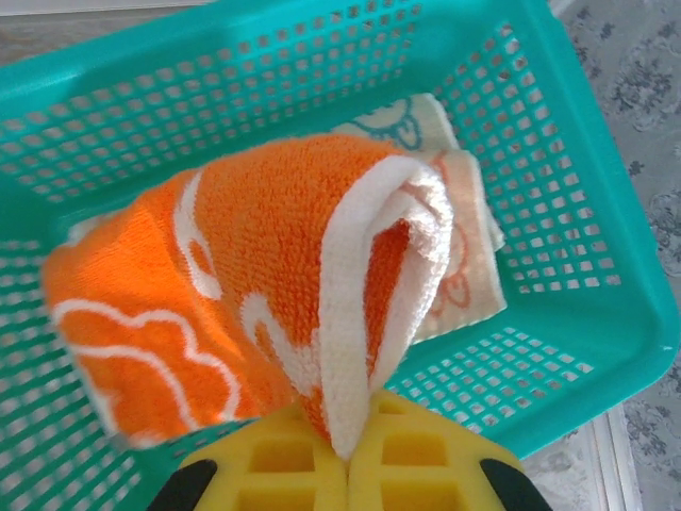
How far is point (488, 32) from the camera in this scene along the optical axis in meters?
0.247

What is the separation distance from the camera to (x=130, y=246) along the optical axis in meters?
0.205

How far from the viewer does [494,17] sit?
9.43 inches

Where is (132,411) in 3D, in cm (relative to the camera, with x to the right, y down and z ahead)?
(-11.5, 8.5, 22.5)

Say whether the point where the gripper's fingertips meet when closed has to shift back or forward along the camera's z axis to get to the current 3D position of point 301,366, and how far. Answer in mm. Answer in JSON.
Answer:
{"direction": "back", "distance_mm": 24}

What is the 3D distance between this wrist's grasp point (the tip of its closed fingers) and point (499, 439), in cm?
15.1

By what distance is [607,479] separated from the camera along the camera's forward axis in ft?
1.122

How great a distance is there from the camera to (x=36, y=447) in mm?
203

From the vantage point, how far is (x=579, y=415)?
8.30 inches

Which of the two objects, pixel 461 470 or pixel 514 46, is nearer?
pixel 461 470

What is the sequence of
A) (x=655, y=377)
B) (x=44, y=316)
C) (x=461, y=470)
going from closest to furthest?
(x=461, y=470)
(x=655, y=377)
(x=44, y=316)

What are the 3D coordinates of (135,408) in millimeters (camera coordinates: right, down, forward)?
(-113, 83, 225)

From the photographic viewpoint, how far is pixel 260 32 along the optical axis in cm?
20.8

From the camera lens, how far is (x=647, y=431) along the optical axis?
35.9 centimetres

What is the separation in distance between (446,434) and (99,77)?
0.211 meters

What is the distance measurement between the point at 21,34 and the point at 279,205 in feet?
1.067

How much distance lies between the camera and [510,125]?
0.854 ft

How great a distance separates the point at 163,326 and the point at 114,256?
0.144 ft

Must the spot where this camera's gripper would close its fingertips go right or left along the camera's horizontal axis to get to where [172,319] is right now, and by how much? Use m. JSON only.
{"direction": "left", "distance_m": 0.091}

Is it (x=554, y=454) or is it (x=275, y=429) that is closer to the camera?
(x=275, y=429)

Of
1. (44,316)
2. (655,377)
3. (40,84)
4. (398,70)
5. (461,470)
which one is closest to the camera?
(461,470)

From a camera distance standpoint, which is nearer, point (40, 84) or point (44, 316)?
point (40, 84)

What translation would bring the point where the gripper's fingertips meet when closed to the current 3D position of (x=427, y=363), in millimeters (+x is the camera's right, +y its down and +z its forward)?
(60, 41, 202)

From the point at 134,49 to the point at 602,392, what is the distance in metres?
0.286

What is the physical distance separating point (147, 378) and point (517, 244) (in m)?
0.250

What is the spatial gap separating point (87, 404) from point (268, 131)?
205mm

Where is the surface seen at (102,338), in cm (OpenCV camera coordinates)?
(-12.7, 4.4, 21.9)
